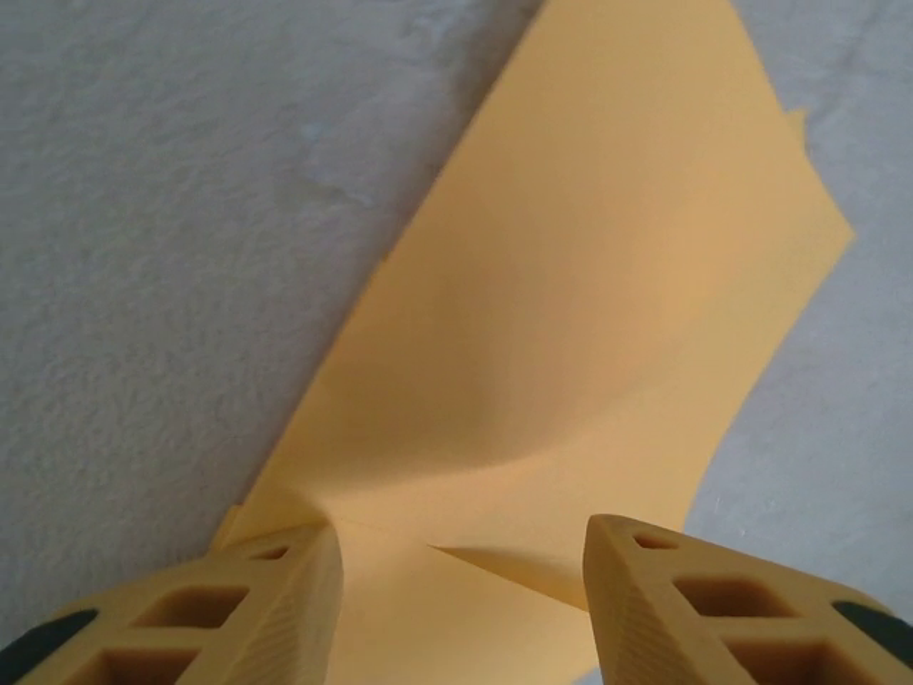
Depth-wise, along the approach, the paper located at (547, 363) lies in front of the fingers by 2 cm.
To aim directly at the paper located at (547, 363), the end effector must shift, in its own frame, up.
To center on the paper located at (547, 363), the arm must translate right.
